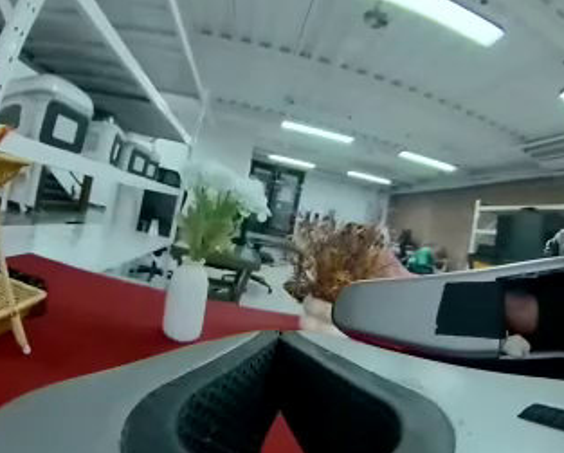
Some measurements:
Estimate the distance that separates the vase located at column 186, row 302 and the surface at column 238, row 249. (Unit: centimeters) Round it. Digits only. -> 171
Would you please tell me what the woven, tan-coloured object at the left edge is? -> It looks like a small piece of wicker or rattan furniture, only partly in view.
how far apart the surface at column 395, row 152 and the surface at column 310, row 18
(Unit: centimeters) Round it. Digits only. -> 277
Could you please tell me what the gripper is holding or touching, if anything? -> The gripper doesn't appear to be holding anything.
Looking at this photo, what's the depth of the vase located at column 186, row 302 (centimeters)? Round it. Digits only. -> 38
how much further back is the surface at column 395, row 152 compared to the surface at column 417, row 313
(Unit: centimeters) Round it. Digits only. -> 415
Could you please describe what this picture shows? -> A gripper's view of a red surface in a large workshop-like room, with white flowers in a white vase, a brown dried-looking plant, white shelving and bright ceiling lights.
